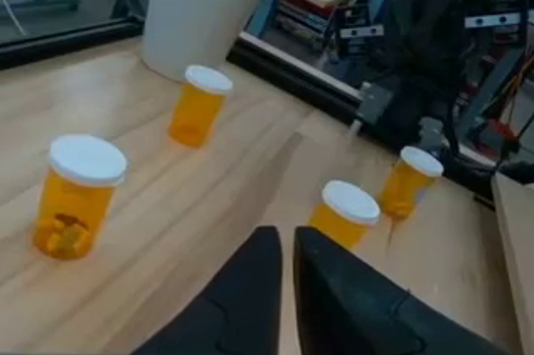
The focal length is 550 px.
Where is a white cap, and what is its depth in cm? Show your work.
Position in the image: (88, 158)
Edges: (52, 148), (123, 172)
Size in pixels = √((123 - 52)² + (172 - 148)²) = 75 px
True size ≈ 4.3 cm
Depth = focal length × true size / size in pixels = 550 × 4.3 / 75 = 31.5 cm
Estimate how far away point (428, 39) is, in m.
0.531
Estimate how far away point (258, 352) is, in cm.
6.1
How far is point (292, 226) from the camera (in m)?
0.474
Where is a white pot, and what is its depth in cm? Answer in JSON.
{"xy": [202, 2], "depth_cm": 59.5}
